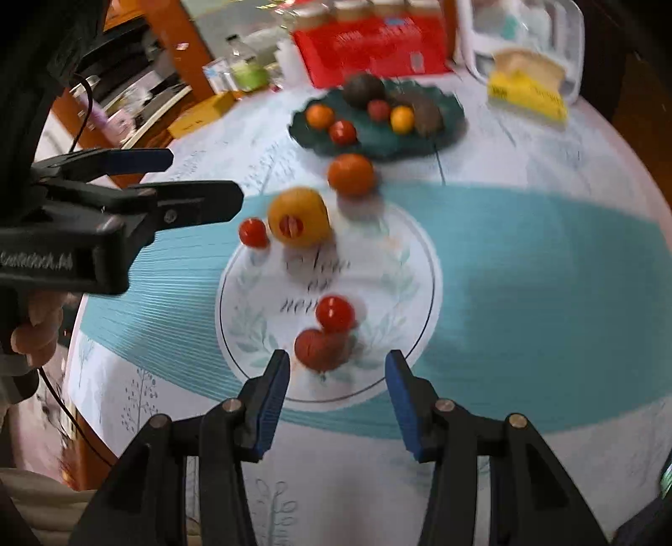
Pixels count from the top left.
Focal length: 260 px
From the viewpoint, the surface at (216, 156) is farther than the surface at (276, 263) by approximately 0.146 m.
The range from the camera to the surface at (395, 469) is 0.139 m.
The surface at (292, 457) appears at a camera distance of 0.157 m.
